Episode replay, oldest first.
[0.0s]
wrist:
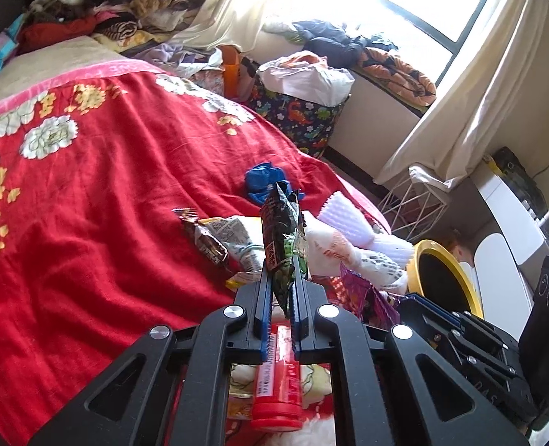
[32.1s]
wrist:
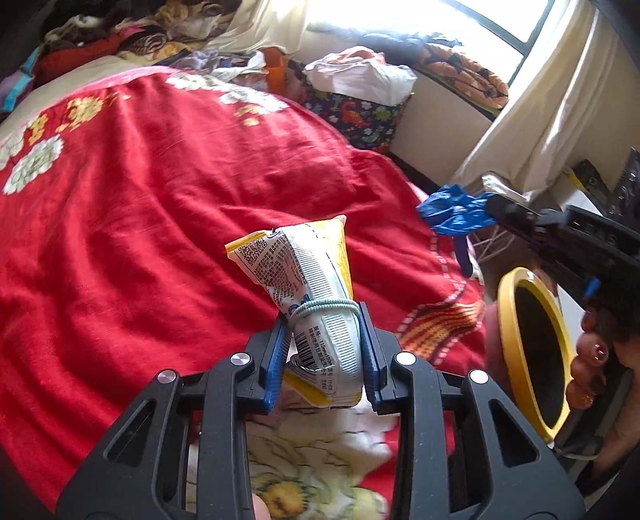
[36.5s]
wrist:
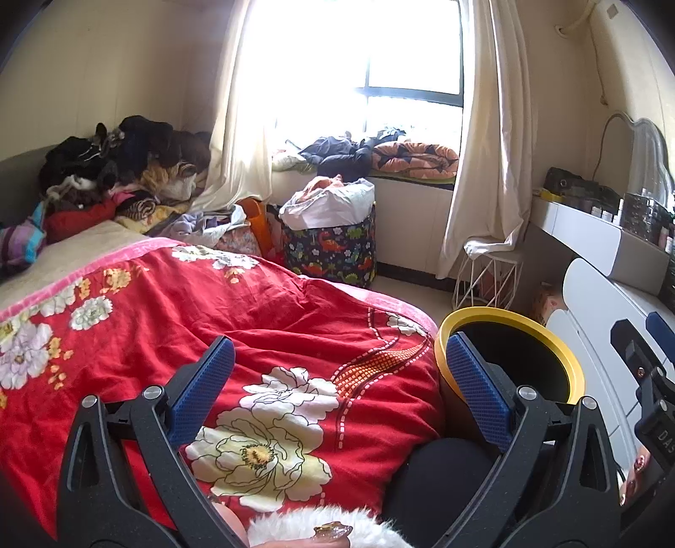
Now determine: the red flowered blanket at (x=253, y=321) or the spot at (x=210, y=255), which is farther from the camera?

spot at (x=210, y=255)

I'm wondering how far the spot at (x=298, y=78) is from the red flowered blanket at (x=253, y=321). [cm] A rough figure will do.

268

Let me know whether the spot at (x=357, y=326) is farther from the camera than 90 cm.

No.

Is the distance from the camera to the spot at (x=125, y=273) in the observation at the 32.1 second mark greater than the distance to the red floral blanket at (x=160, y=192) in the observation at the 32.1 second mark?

No.

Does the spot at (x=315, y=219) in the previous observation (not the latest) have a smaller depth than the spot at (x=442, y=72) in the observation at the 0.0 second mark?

Yes.

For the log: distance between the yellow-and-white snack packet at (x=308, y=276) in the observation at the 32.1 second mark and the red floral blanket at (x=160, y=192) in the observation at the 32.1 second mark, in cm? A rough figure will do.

15

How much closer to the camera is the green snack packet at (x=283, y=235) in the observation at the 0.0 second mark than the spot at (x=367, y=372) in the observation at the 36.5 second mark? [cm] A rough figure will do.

19

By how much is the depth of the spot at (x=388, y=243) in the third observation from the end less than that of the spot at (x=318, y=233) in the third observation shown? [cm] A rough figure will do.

97

